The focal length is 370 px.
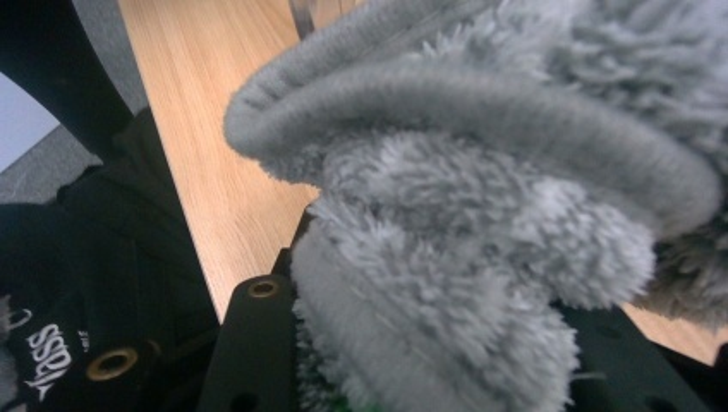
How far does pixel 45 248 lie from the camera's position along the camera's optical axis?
0.25 m

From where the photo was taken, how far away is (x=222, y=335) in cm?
6.5

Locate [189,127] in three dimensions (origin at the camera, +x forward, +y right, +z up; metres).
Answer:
(0.207, -0.097, 0.043)

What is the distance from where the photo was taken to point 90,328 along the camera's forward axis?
0.23 meters

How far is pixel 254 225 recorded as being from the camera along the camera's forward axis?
0.18 metres

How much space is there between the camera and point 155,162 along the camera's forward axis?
29.1cm

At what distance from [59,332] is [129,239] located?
0.233 feet

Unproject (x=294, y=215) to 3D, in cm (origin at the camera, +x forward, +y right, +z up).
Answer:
(18.2, -3.4, -0.5)

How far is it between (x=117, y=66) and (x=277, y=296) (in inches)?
50.33

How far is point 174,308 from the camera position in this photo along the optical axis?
259 mm

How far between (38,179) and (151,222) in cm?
96.0

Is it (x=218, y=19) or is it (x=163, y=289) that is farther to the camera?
(x=163, y=289)

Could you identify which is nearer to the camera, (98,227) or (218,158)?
(218,158)

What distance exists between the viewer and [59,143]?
0.98 metres

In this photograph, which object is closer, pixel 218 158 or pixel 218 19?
pixel 218 158

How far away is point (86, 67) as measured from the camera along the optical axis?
0.35 meters

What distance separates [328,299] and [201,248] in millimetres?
132

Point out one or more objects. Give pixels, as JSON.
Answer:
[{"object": "grey cloth", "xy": [479, 213]}]
